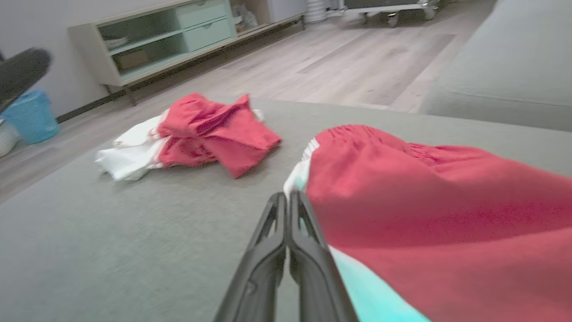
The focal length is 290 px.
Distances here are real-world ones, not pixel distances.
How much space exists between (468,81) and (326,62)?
1.49m

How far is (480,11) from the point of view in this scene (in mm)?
2354

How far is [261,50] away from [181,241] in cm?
249.5

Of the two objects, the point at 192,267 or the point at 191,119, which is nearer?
the point at 192,267

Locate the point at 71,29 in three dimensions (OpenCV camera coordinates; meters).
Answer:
(-1.278, -0.783, 1.710)

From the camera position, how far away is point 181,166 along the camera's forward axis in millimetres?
340

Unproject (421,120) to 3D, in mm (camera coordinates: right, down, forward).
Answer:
(163, -48, 349)

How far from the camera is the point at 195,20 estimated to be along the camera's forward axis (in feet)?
6.68

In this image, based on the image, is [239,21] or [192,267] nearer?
[192,267]

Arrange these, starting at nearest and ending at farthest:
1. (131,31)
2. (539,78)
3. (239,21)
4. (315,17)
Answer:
(539,78) < (131,31) < (239,21) < (315,17)

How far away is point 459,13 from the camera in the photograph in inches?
95.50

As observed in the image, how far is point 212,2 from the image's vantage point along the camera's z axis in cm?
209.5

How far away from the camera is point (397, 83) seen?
143.1cm

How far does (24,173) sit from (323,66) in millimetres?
1723

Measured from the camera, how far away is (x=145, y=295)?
8.09 inches

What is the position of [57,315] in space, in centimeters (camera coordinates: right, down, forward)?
(-18.0, 12.2, 21.2)

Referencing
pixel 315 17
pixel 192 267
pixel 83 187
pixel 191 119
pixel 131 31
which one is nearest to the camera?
pixel 192 267

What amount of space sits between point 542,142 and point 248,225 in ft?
0.96

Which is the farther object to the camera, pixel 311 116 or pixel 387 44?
pixel 387 44

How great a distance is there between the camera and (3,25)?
1.51m

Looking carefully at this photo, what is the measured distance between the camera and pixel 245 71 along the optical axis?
205.8cm

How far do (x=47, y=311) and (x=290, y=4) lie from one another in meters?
2.89

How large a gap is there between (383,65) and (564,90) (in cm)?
134.1
